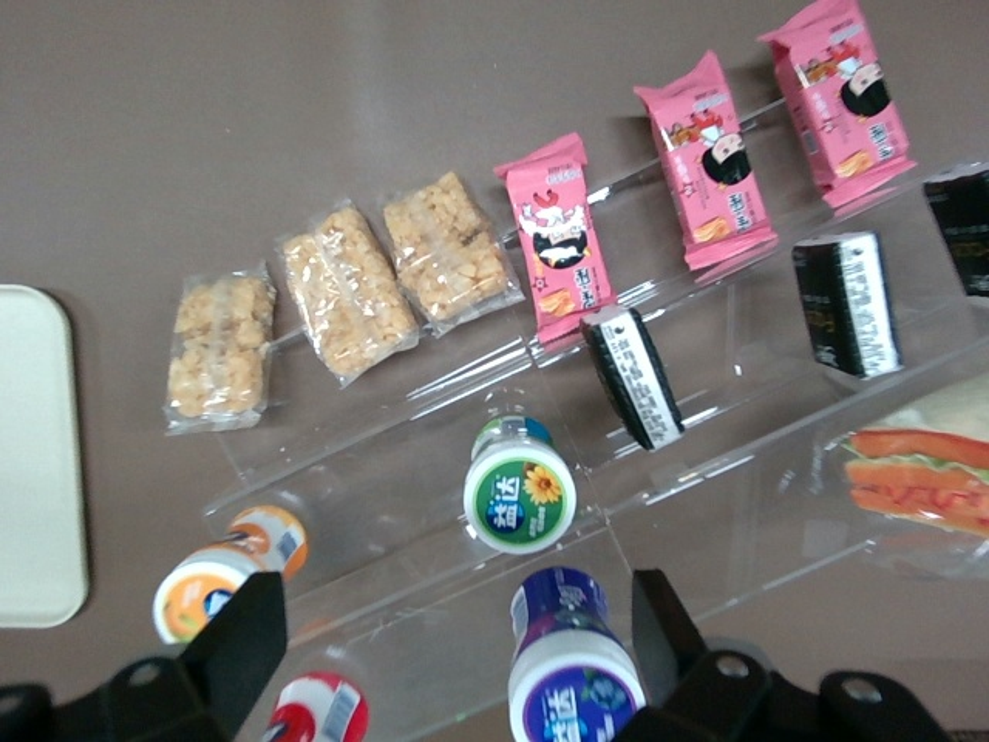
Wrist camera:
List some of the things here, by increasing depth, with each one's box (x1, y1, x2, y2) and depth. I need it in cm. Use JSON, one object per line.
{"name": "wrapped sandwich", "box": [845, 374, 989, 536], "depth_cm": 26.5}
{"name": "black white packet", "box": [793, 232, 901, 379], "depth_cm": 30.5}
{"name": "black white packet", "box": [581, 305, 685, 450], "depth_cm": 30.8}
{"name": "pink snack packet", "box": [759, 0, 915, 209], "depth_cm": 36.1}
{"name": "pink snack packet", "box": [634, 51, 777, 271], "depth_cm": 36.5}
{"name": "pink snack packet", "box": [494, 133, 613, 345], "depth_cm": 37.0}
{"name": "white plastic tray", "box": [0, 286, 88, 628], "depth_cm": 46.5}
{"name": "clear acrylic display stand", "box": [206, 105, 989, 740], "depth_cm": 47.2}

